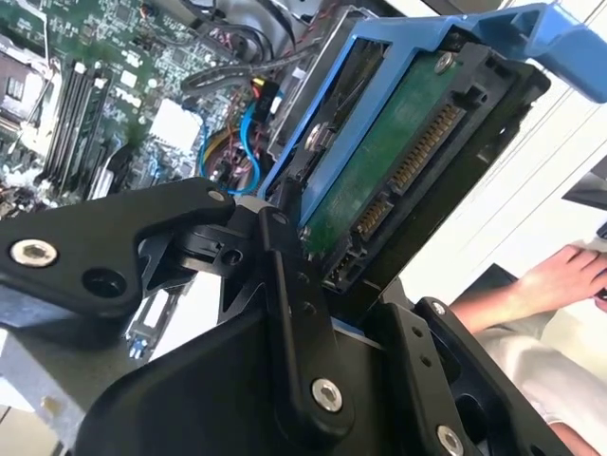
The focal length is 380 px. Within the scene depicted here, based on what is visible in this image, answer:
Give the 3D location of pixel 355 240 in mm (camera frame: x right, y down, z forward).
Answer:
(15, 4, 106)

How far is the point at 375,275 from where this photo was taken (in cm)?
10.8

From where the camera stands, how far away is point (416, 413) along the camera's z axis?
7.3 centimetres

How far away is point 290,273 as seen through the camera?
9.1 cm

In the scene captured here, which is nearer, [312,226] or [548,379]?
[312,226]

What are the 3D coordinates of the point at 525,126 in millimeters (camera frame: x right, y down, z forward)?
(255, -113, 424)

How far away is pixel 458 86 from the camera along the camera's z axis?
0.087 metres

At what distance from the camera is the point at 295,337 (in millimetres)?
73

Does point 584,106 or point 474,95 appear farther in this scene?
point 584,106

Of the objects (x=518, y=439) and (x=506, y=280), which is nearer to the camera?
(x=518, y=439)

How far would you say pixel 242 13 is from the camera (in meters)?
0.357

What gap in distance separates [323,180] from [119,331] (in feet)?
0.280

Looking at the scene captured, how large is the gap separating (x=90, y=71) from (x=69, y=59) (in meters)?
0.023

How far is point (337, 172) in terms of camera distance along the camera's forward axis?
128 millimetres

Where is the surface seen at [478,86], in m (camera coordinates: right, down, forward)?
(0.040, -0.032, 0.085)

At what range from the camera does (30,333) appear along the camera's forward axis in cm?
6.3

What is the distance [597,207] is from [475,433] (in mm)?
561

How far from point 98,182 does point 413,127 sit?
13.62 inches

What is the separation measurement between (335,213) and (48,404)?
3.36 inches

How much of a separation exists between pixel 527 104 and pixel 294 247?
65 millimetres

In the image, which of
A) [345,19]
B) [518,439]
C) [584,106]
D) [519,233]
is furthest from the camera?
[519,233]

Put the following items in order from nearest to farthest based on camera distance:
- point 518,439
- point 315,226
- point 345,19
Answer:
point 518,439, point 315,226, point 345,19

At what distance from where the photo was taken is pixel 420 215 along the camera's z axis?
0.098 meters
